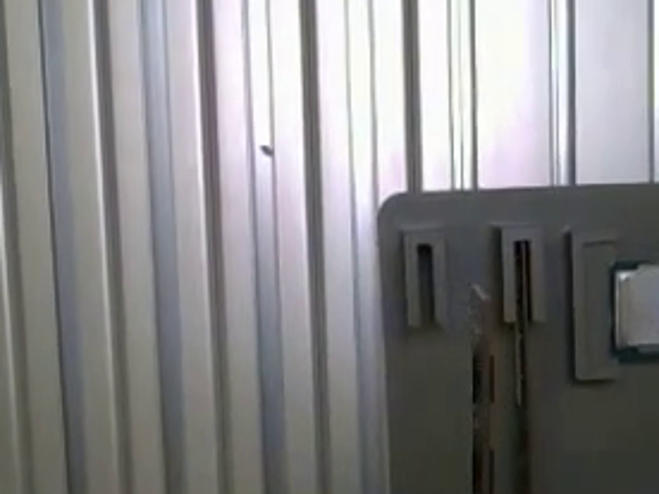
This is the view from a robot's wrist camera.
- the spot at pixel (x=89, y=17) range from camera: 14.8 in.
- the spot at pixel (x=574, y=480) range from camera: 14.3 in.
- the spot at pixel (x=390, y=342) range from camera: 14.5 in.
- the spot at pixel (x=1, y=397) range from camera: 15.1 in.
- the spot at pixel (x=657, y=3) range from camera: 14.3 in.
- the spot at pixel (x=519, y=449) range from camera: 14.3 in.
